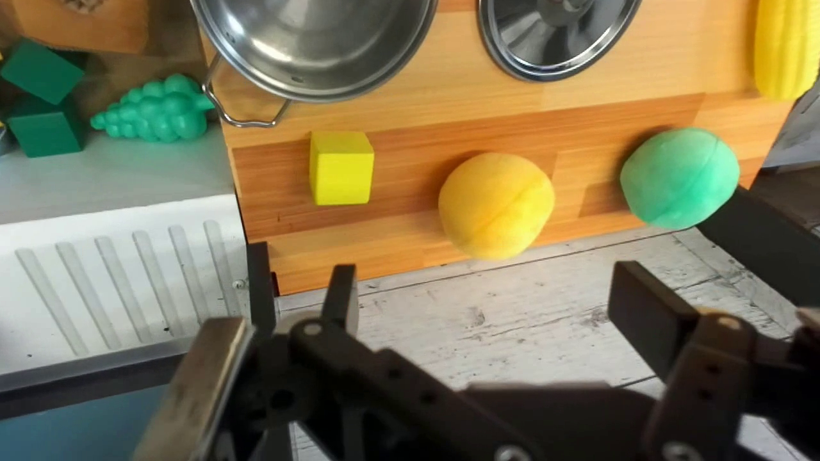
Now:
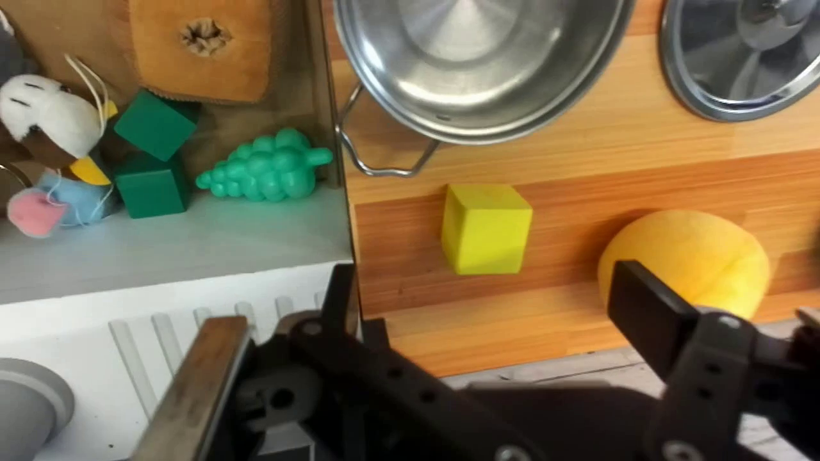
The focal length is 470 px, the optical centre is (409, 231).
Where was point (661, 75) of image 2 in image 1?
[481, 44]
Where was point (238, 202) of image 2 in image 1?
[133, 141]
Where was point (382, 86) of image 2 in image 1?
[238, 53]
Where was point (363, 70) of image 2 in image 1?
[218, 40]
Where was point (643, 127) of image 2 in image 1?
[471, 85]
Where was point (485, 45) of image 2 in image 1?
[333, 16]
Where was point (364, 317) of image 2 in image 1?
[249, 241]
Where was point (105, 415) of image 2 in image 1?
[22, 330]
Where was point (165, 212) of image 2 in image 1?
[62, 152]
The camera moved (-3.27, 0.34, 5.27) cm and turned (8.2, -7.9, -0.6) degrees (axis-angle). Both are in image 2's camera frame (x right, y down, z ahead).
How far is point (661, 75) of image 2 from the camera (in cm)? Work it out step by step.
Same point in image 1: (481, 44)
Lens distortion: small
Corrected for the turn = (481, 44) rotated by (-8.2, 7.9, 0.6) degrees = (546, 115)
Shift in x = 546 − 661 = -115 px
Pixels from centre = 546 − 409 = 137 px
Depth = (focal length × move right − pixels from centre × move ahead) ÷ shift = (470 × (-3.27) − 137 × 5.27) ÷ (-115) = (-1536.9 − 721.99) ÷ (-115) = -2258.89 ÷ (-115) = 19.6 cm
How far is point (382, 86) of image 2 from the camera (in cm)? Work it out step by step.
Same point in image 1: (238, 53)
Lens distortion: small
Corrected for the turn = (238, 53) rotated by (-8.2, 7.9, 0.6) degrees = (315, 130)
Shift in x = 315 − 382 = -67 px
Pixels from centre = 315 − 409 = -94 px
Depth = (focal length × move right − pixels from centre × move ahead) ÷ shift = (470 × (-3.27) − (-94) × 5.27) ÷ (-67) = (-1536.9 − (-495.38)) ÷ (-67) = -1041.52 ÷ (-67) = 15.5 cm
